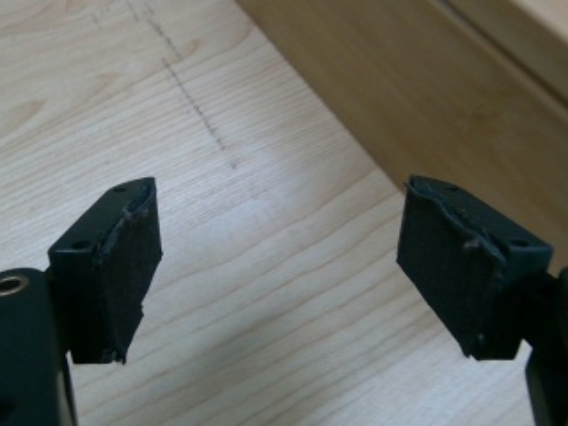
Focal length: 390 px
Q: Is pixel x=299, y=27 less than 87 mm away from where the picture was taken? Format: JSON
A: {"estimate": false}
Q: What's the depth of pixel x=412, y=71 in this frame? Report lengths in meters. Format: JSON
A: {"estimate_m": 0.137}
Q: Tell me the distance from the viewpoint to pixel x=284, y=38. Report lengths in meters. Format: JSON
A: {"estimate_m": 0.193}
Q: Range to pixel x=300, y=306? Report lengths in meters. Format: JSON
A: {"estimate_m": 0.147}
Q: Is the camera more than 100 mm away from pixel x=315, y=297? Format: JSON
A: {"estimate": true}
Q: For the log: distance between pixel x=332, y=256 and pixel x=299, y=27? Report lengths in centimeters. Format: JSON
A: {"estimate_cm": 10.7}
